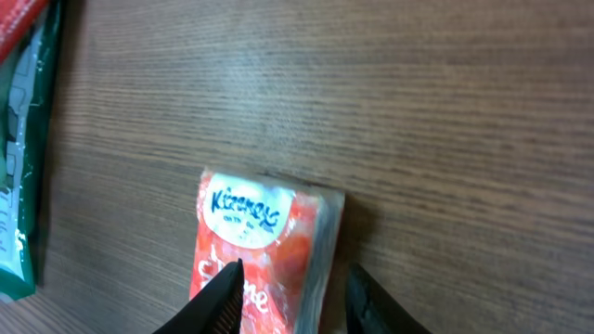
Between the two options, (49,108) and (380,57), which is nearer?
(380,57)

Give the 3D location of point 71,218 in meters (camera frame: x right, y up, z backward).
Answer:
(-0.156, -0.037, -0.209)

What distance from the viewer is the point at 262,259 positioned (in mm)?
110

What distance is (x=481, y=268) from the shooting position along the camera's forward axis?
0.100 m

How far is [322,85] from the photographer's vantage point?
124mm

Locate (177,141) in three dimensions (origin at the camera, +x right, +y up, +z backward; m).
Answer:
(-0.062, 0.013, -0.161)

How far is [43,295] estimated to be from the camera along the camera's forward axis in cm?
22.9

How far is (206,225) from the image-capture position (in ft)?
0.401

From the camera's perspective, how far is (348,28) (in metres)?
0.119

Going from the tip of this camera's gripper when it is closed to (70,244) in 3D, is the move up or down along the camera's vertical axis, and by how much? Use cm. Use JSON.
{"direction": "down", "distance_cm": 2.1}

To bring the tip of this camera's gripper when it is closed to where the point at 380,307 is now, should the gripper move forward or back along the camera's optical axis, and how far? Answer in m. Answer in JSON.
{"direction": "back", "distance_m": 0.031}

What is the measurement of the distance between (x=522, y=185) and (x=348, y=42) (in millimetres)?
79

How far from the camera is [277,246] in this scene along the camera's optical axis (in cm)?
10.7

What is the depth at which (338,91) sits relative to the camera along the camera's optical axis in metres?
0.121

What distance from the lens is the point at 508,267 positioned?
9.7 centimetres

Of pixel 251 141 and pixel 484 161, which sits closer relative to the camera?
pixel 484 161

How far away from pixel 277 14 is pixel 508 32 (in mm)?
88

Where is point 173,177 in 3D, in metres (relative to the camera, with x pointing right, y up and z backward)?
(-0.066, -0.006, -0.163)

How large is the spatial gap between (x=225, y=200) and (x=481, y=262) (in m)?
0.094

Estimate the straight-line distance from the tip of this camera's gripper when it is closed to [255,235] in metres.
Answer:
0.023

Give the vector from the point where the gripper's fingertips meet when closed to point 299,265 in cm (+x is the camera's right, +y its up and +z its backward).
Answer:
(0.2, 0.0, -1.1)

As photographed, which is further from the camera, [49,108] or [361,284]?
[49,108]

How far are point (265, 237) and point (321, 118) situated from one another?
53 mm

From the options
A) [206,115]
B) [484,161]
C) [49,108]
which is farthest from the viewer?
[49,108]

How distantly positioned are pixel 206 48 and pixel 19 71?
0.151 metres

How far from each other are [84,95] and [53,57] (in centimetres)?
4.1

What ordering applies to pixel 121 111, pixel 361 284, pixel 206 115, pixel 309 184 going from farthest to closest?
1. pixel 121 111
2. pixel 206 115
3. pixel 309 184
4. pixel 361 284
